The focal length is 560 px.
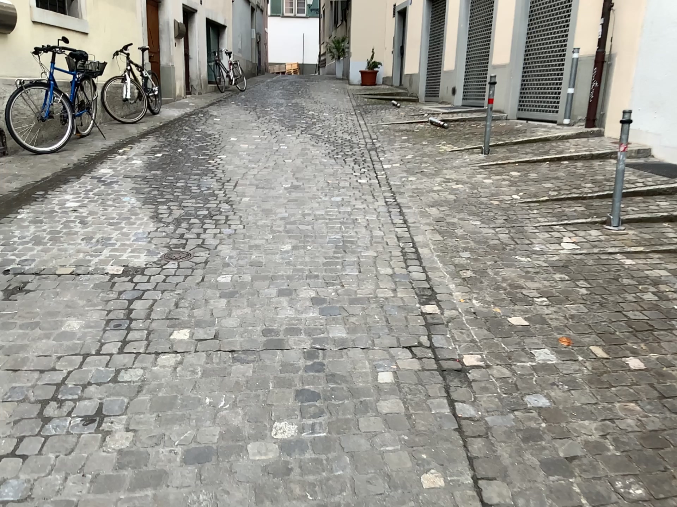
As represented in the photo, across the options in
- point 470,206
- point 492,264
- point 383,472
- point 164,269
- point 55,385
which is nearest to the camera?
point 383,472

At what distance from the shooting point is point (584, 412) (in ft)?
7.00

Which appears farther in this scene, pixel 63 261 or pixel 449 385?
pixel 63 261

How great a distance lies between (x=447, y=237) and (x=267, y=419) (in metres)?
2.26

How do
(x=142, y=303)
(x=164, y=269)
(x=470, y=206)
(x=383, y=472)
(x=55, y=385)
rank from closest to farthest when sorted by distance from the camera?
1. (x=383, y=472)
2. (x=55, y=385)
3. (x=142, y=303)
4. (x=164, y=269)
5. (x=470, y=206)

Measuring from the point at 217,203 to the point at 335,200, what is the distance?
0.97 meters

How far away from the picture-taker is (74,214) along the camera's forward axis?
4.12m

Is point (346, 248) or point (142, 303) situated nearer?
point (142, 303)

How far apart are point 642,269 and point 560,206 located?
1.36 meters

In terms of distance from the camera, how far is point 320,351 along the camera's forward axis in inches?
98.3

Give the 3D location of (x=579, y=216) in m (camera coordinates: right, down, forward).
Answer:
(1.96, -0.30, 4.48)

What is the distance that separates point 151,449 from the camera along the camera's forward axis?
1898mm

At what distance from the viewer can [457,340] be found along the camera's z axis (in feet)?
8.57

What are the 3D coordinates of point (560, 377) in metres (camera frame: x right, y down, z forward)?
(0.95, 0.52, 2.35)

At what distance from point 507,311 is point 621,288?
2.69 ft

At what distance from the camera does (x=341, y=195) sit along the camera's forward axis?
483 centimetres

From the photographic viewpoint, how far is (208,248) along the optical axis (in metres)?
3.60

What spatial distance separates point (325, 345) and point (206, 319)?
0.62m

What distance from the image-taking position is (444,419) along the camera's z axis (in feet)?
6.81

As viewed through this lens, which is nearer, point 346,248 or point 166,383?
point 166,383

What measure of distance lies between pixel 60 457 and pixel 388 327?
148 cm

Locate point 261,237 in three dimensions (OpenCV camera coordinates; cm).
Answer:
(-48, -11, 380)

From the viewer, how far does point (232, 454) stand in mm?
1884
